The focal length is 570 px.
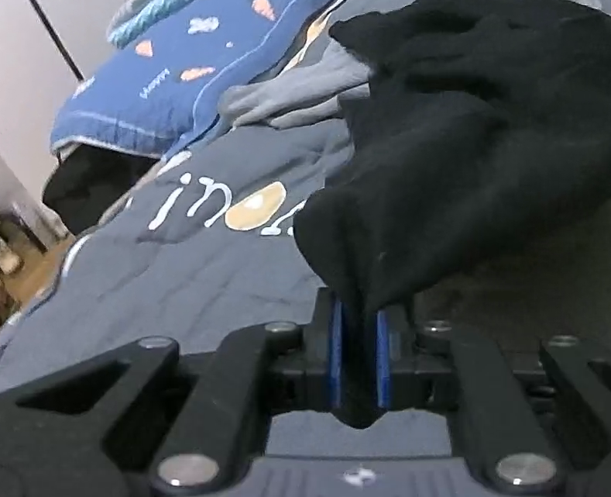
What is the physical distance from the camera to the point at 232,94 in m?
0.648

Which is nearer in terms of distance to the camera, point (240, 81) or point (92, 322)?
point (92, 322)

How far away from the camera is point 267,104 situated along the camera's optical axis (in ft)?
2.039

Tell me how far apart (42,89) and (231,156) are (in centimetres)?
145.4

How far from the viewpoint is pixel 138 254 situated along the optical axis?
1.894 ft

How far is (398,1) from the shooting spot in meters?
0.814

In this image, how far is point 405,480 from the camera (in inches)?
2.34

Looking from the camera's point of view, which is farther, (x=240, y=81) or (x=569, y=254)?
(x=240, y=81)

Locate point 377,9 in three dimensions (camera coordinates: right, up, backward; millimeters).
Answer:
(108, 365, -831)

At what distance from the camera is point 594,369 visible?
0.260 ft

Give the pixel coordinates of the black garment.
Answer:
[489, 118]

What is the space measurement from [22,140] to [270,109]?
144.0cm

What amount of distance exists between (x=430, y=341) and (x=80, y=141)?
0.889 meters

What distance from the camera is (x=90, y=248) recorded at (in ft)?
1.982

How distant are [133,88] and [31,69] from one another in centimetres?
110.2

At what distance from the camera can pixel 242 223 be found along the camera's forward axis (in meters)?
0.537

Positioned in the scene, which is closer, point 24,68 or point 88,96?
point 88,96

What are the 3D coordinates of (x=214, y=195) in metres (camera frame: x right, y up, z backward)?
(-0.093, 0.053, -0.581)
